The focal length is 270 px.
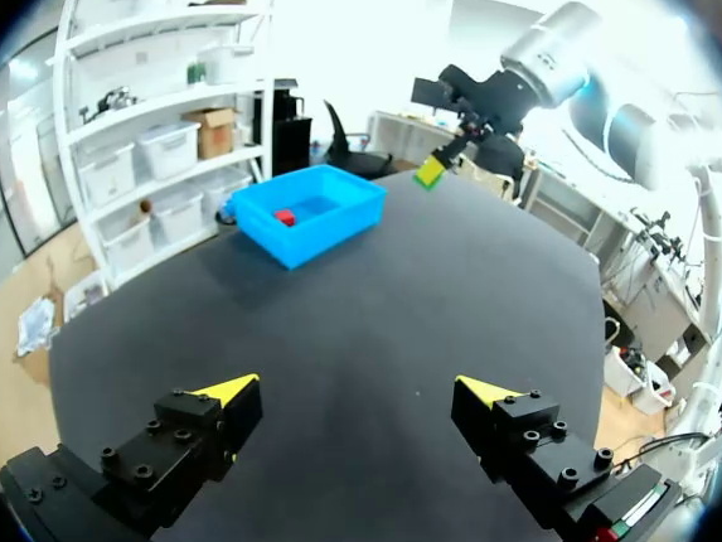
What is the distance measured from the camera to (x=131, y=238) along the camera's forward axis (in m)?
0.979

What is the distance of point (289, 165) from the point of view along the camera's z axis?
1746 millimetres

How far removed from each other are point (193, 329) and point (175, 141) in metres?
1.141

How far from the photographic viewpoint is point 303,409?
233mm

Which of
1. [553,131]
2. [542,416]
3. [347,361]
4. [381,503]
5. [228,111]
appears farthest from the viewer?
[553,131]

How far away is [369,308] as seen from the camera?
0.348 metres

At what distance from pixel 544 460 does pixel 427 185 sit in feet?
0.962

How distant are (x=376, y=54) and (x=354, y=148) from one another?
130.0 cm

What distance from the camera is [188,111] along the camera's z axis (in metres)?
1.219

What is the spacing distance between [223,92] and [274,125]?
49.5 centimetres

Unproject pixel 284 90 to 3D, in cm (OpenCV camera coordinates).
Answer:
(-53.2, -128.3, 150.5)

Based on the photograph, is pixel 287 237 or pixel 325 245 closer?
pixel 287 237

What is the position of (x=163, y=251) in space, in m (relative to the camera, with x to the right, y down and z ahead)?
(-1.092, -0.121, 1.174)

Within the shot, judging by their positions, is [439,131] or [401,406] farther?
[439,131]

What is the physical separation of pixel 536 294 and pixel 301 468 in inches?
18.94

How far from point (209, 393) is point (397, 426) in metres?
0.211

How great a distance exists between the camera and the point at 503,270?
470 mm

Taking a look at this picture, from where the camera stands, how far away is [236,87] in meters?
1.033

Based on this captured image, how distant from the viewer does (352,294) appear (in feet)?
1.194

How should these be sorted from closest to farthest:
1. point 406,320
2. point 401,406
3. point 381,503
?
1. point 381,503
2. point 401,406
3. point 406,320

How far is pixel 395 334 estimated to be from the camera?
0.321 metres

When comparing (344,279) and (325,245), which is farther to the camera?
(325,245)

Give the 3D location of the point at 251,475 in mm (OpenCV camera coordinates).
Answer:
(-98, 183, 171)
